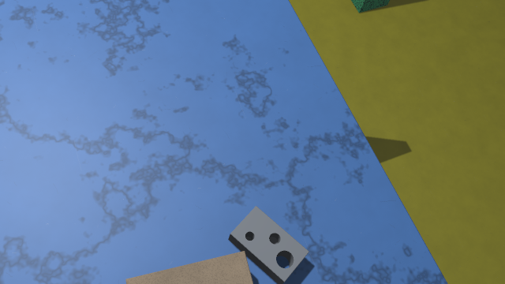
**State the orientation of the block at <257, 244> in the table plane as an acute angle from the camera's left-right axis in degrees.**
41°

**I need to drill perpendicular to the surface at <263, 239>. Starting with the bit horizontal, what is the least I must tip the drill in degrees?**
90°

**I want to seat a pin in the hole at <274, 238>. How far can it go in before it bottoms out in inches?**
0.6 inches

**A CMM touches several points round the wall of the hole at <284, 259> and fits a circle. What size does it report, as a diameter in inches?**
0.8 inches

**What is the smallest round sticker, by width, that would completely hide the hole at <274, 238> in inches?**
0.5 inches

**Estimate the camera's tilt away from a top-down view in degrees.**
27°

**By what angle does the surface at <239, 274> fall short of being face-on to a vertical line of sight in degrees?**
0°

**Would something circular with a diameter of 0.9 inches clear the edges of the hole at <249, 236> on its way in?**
no

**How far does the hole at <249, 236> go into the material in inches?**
0.8 inches

